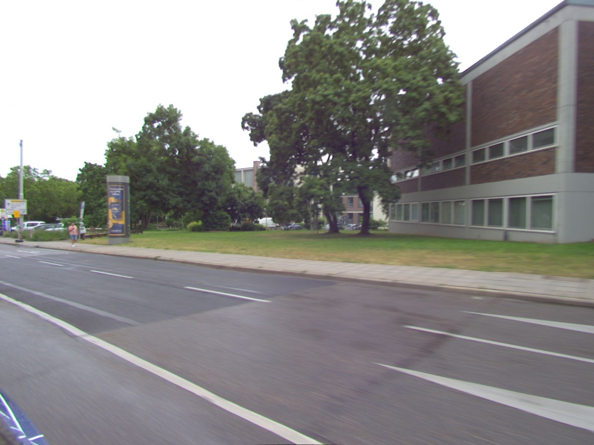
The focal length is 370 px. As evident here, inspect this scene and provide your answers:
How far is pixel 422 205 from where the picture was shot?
29282mm

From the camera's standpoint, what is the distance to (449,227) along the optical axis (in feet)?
81.1

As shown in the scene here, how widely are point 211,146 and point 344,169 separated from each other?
26823 mm

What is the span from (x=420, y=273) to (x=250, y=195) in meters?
41.6

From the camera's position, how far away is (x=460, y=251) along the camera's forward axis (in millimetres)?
12639

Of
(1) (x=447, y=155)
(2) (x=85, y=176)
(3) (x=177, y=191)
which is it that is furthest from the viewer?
(2) (x=85, y=176)

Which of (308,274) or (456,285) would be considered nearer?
(456,285)

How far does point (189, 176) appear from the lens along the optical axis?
4017cm

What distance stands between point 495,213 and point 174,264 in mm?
16861

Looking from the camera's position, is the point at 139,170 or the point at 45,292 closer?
the point at 45,292

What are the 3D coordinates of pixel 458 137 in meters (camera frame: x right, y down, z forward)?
(10.35, -5.31, 23.64)

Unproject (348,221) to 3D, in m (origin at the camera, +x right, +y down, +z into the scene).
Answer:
(10.01, -0.12, 72.49)

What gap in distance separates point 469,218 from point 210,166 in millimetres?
26750

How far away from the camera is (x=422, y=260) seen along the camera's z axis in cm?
1162

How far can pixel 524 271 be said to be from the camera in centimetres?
922

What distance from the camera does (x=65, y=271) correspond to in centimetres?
1285

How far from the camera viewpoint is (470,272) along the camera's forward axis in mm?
9442

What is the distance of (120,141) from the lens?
37.6 meters

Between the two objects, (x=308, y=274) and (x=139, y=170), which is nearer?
(x=308, y=274)

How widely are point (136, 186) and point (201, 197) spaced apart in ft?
21.6

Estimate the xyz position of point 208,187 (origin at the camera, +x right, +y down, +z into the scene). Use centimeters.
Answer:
(-937, -358, 3906)

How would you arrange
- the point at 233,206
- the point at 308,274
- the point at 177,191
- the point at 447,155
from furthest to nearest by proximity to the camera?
the point at 233,206 > the point at 177,191 > the point at 447,155 > the point at 308,274

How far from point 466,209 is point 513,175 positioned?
4.60 meters
